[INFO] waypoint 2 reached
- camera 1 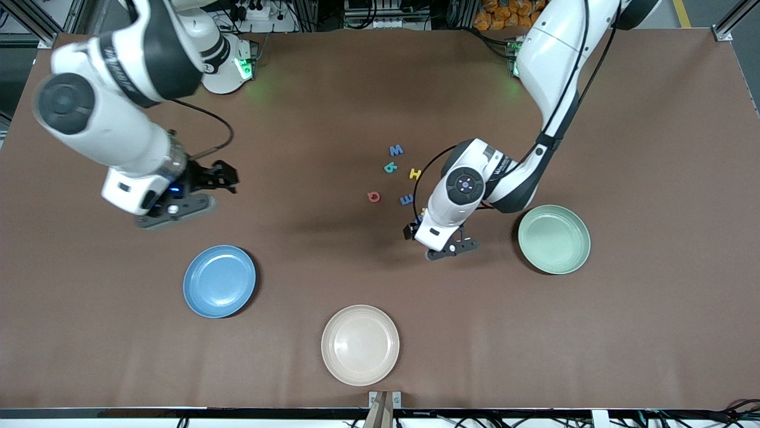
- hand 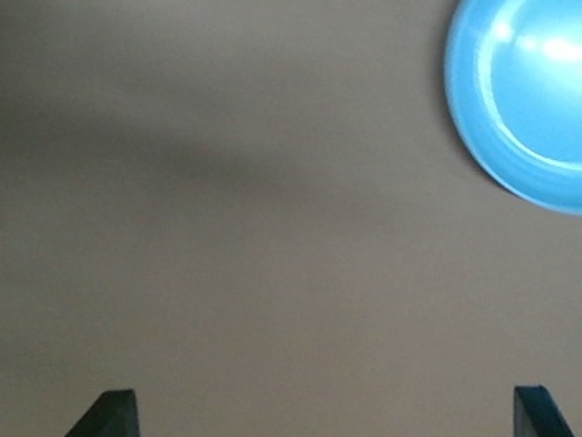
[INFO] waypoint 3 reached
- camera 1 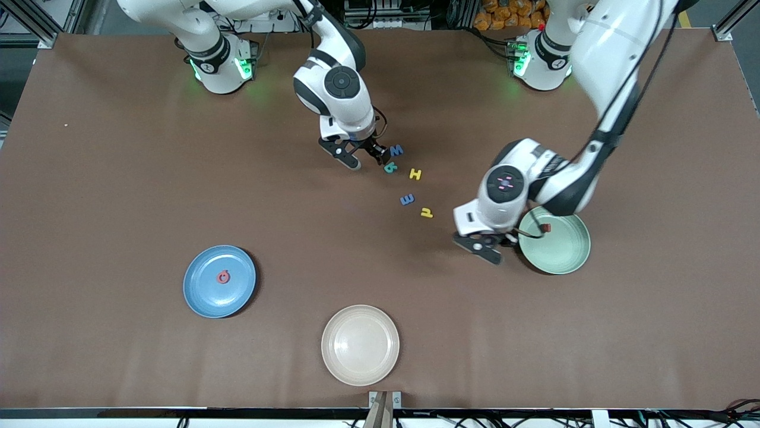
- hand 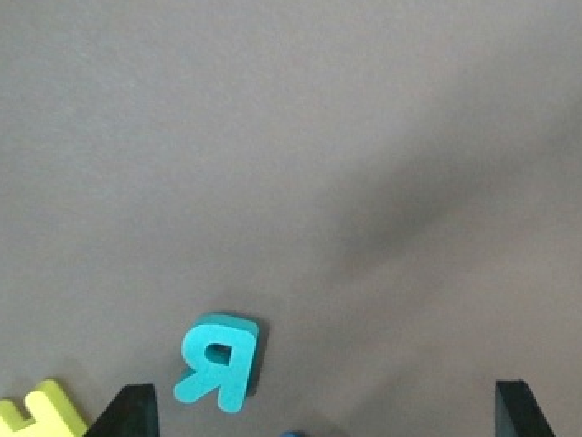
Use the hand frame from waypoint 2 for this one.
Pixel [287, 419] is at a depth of 530 mm.
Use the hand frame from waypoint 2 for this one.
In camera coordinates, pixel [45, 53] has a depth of 486 mm.
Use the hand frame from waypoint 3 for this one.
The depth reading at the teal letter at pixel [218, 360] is 239 mm.
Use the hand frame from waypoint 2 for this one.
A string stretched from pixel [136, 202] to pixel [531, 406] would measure 410 mm.
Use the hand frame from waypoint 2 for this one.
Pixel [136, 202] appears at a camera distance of 504 mm.
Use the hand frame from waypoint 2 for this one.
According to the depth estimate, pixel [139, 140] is 491 mm from the camera.
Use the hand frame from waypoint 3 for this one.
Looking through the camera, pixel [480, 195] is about 211 mm away.
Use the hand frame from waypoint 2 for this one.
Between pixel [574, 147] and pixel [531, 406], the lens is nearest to pixel [531, 406].
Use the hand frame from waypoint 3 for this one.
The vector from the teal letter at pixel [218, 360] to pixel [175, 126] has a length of 85 mm.
